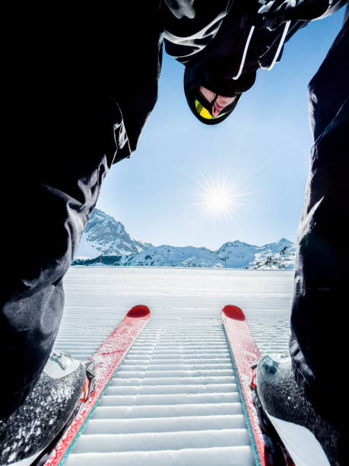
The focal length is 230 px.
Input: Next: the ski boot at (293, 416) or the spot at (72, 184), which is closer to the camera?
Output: The spot at (72, 184).
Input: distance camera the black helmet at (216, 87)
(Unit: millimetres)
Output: 699 mm.
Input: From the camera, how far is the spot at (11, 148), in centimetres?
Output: 27.9 cm.
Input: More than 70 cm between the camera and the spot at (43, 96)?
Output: No.
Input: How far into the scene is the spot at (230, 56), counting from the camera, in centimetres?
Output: 62.0 cm.
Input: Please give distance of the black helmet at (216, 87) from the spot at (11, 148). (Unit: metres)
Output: 0.634 m.
